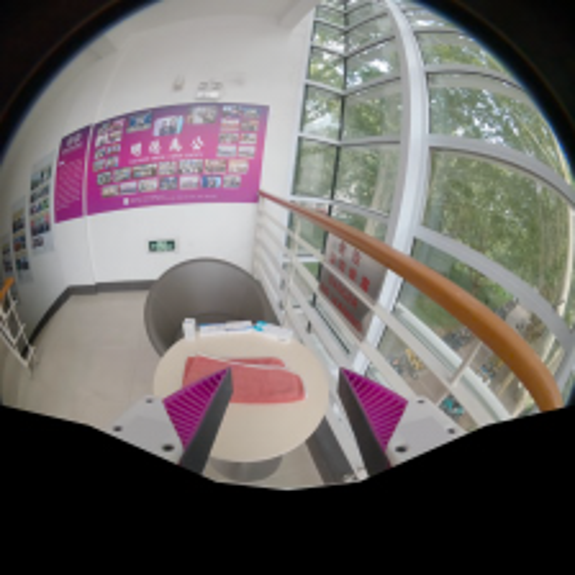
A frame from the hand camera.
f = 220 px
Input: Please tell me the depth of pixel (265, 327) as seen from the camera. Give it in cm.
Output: 92.4
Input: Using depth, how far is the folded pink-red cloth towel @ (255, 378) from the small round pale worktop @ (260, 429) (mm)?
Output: 185
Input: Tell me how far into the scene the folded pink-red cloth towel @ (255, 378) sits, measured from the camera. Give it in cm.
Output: 68.4
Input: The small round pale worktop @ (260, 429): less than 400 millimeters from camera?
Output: No
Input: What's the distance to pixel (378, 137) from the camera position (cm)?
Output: 173.1
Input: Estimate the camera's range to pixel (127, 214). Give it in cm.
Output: 198.5
